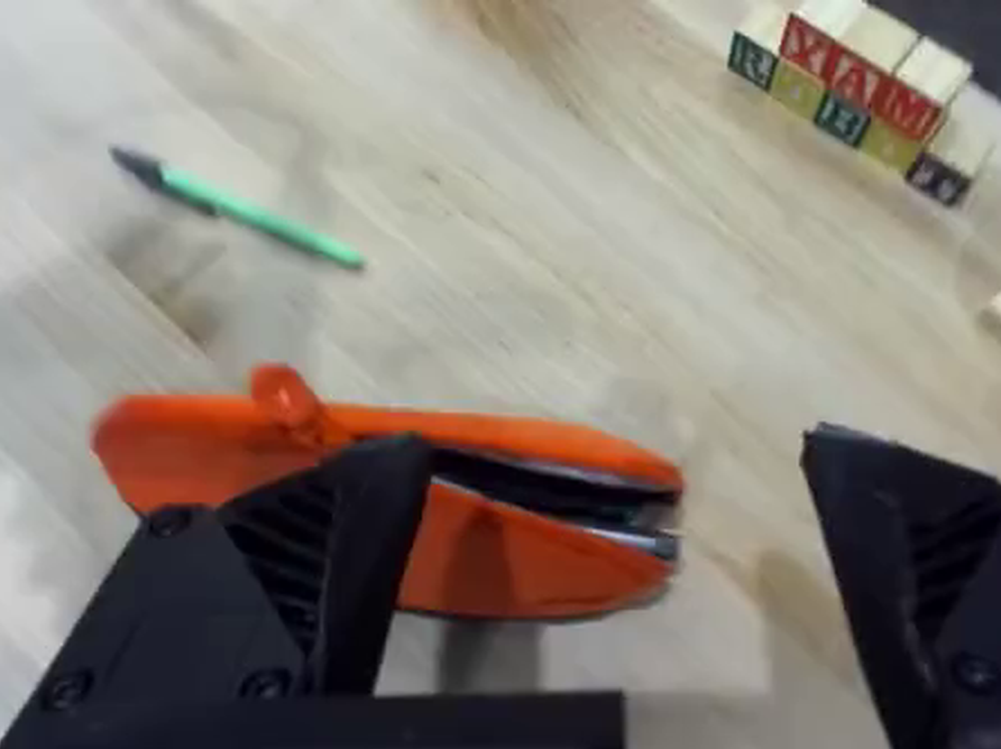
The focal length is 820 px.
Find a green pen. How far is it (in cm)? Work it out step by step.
Pixel: (176, 182)
Endpoints: (112, 156), (361, 266)
Apparent size = √((361 - 112)² + (266 - 156)²) = 272 px
Physical size ≈ 14.4 cm
Depth = focal length × physical size / apparent size = 820 × 14.4 / 272 = 43.4 cm
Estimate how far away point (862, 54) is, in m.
0.406
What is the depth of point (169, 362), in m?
0.396
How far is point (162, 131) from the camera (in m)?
0.440
